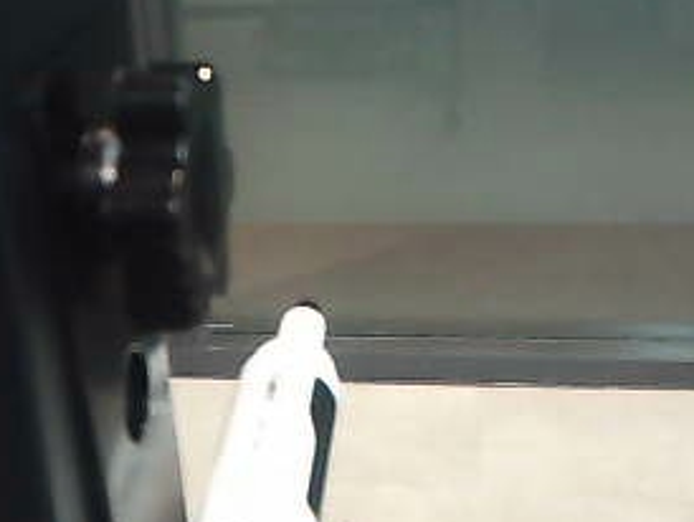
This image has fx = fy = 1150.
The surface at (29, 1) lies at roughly 8.3 centimetres from the camera.
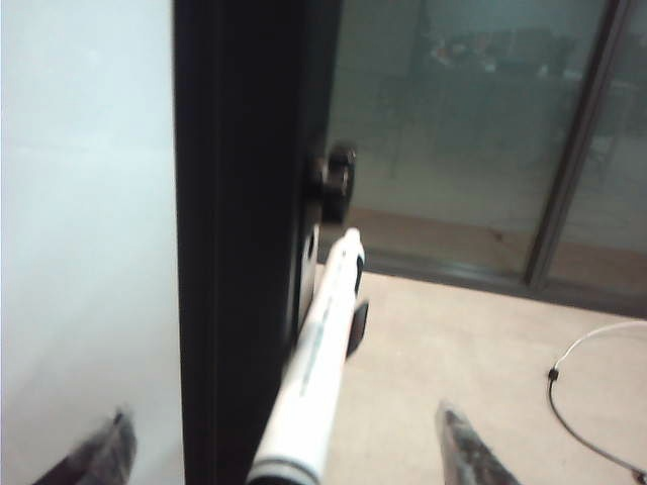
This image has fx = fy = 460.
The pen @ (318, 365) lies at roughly 11.8 centimetres from the camera.
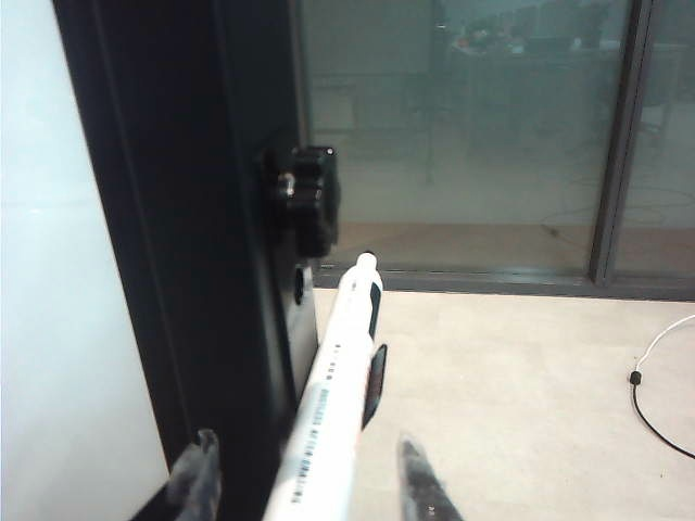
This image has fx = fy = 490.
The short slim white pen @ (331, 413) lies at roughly 10.1 centimetres from the camera.
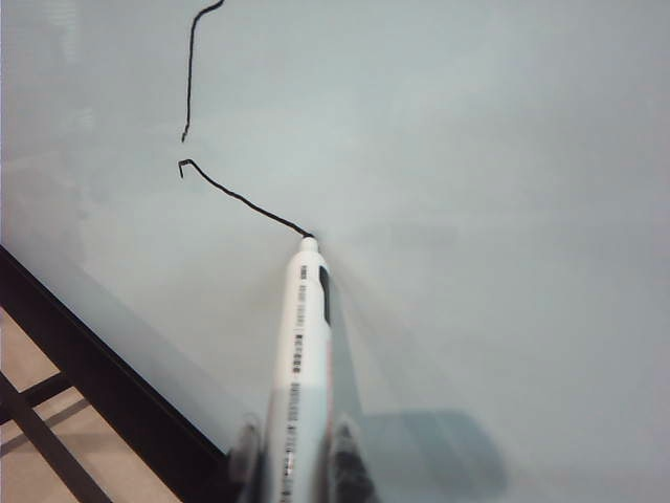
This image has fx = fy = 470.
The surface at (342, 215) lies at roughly 17.8 centimetres from the camera.
